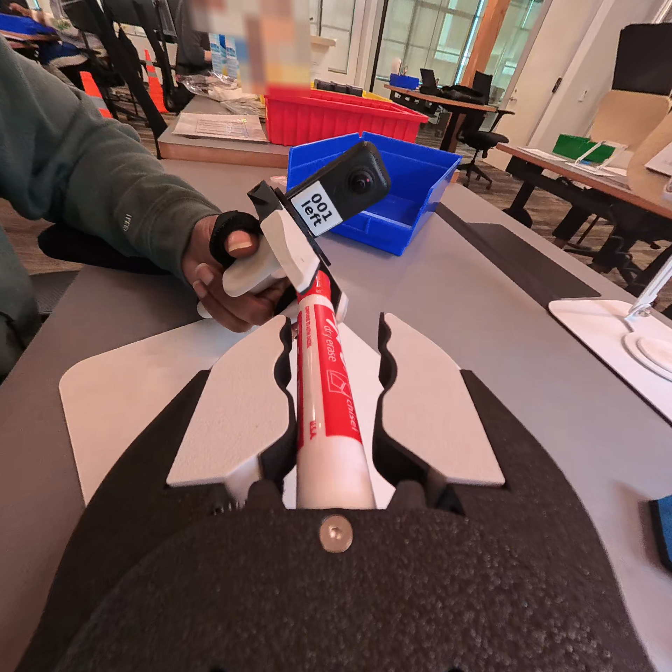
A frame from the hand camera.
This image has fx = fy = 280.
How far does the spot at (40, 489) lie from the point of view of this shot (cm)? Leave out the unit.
16.2
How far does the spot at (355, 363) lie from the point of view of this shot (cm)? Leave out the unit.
26.3
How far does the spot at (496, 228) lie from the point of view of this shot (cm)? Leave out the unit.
57.9
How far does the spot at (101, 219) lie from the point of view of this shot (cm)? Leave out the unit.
28.7
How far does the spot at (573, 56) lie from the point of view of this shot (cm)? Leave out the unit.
364.0
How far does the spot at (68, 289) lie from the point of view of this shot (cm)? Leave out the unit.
28.2
